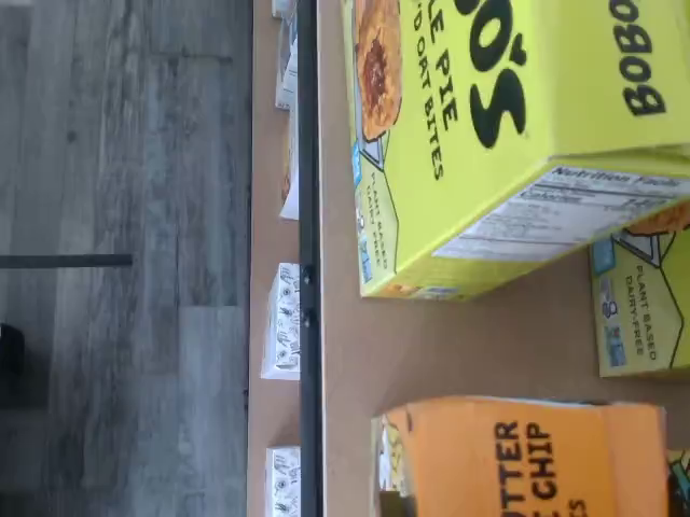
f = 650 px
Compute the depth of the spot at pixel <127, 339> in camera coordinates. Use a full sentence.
The spot at pixel <127, 339> sits 93.9 centimetres from the camera.
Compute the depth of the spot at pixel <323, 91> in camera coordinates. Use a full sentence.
The spot at pixel <323, 91> sits 29.9 centimetres from the camera.
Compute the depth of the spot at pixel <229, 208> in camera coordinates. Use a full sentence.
The spot at pixel <229, 208> sits 101.8 centimetres from the camera.
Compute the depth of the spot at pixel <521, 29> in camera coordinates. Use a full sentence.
The spot at pixel <521, 29> sits 14.8 centimetres from the camera.
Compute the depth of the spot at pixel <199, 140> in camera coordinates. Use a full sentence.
The spot at pixel <199, 140> sits 103.8 centimetres from the camera.
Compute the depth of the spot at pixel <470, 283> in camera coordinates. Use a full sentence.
The spot at pixel <470, 283> sits 25.0 centimetres from the camera.
